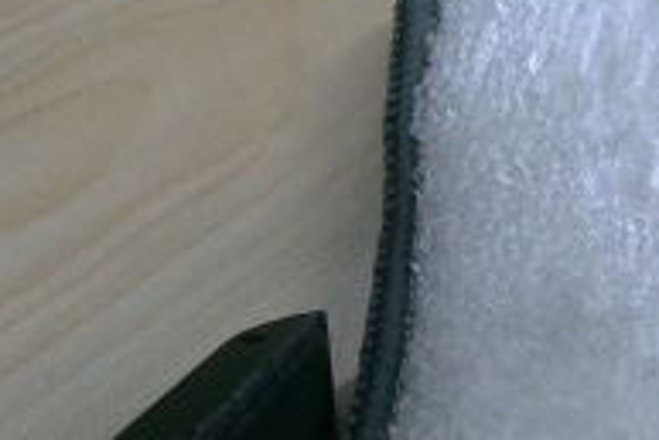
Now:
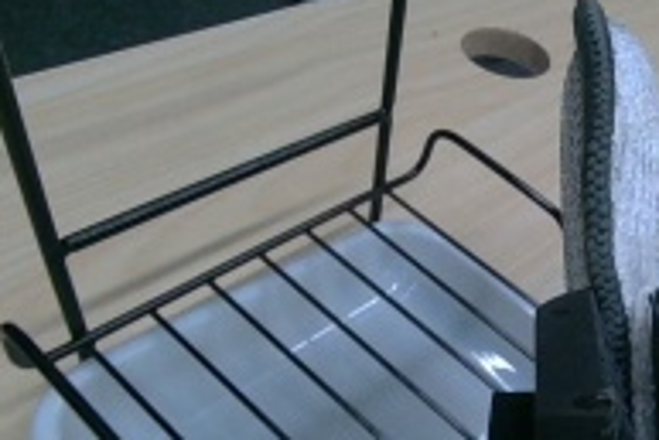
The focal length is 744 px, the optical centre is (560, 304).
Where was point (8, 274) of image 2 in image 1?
out of view
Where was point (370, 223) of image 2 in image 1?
out of view
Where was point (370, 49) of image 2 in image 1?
out of view
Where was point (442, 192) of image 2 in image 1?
out of view
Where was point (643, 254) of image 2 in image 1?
moved
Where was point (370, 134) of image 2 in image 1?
out of view
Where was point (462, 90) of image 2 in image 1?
out of view
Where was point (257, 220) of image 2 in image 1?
out of view
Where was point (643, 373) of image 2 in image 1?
moved
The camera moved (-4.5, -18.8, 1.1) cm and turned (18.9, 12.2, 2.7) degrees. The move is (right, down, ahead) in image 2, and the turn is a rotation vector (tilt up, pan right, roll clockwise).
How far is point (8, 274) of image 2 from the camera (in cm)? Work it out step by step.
Match in image 1: out of view, so can't triangulate
Estimated depth ≈ 23.4 cm
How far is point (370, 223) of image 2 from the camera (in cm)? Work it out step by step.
Match in image 1: out of view, so can't triangulate
Estimated depth ≈ 26.1 cm
